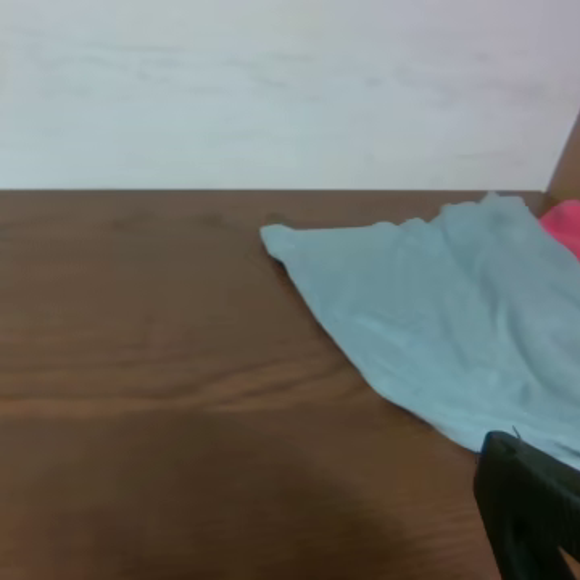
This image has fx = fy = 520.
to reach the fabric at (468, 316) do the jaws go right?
Yes
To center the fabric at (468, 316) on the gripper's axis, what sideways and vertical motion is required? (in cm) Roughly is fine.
Right by 19 centimeters, down by 12 centimeters
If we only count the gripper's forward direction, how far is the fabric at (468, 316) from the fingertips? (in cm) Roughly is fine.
~29 centimeters
